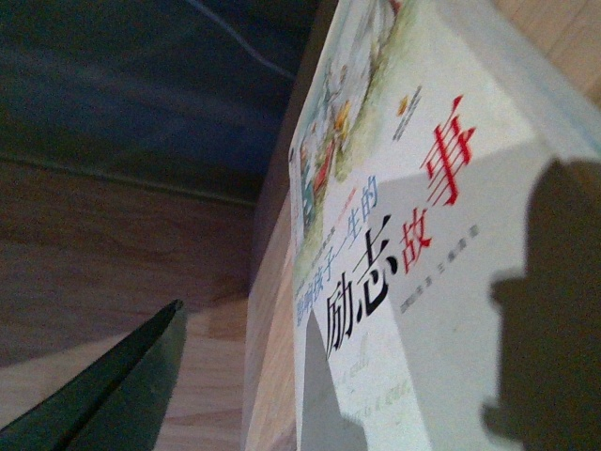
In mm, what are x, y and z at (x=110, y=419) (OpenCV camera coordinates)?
(-35, 34, 67)

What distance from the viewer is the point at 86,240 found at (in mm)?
381

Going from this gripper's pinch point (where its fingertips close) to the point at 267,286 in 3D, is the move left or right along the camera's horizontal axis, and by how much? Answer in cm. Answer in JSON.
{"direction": "left", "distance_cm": 3.6}

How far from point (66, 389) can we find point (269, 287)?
237mm

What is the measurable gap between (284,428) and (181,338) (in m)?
0.14

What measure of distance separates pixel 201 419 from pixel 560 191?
12.01 inches

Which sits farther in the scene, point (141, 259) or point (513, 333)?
point (141, 259)

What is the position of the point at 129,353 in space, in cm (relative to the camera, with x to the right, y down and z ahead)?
(-3.5, 2.5, 7.6)

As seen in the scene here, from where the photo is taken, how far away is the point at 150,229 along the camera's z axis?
414 millimetres

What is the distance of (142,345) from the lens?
0.259ft

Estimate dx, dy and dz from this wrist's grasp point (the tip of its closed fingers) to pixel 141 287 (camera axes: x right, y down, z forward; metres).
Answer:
(-0.162, 0.034, 0.261)

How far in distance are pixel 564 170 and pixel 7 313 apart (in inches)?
15.31

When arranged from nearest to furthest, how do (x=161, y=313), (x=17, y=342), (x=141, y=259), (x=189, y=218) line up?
(x=161, y=313) < (x=17, y=342) < (x=141, y=259) < (x=189, y=218)

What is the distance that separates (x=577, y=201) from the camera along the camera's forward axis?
64 mm

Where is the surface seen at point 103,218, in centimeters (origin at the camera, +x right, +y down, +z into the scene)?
(-21.5, -1.2, 40.6)

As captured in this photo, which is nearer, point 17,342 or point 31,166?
point 17,342

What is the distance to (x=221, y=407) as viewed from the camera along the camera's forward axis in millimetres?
306

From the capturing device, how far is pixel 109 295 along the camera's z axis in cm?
34.5

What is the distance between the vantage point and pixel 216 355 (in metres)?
0.34

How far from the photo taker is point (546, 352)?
2.54 inches

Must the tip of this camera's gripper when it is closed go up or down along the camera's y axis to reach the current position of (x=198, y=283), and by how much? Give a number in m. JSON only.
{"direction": "down", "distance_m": 0.032}

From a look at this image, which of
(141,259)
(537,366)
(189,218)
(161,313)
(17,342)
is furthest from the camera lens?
(189,218)

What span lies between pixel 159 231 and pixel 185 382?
175 millimetres

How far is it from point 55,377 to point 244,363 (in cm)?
14.8

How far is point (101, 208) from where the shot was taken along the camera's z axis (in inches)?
16.35

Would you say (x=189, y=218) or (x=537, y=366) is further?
(x=189, y=218)

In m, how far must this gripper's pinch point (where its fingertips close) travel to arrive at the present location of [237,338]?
0.28
